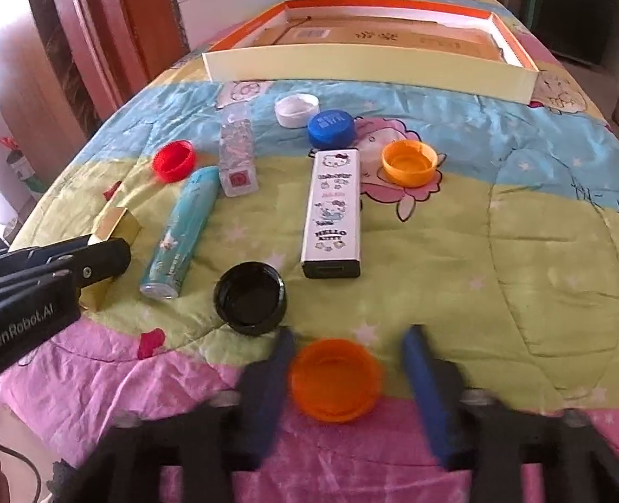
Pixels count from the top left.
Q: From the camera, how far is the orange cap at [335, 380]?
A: 0.113 m
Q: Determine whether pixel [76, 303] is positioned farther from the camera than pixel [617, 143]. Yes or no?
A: No
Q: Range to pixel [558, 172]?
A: 0.167 m
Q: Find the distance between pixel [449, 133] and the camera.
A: 0.195 m
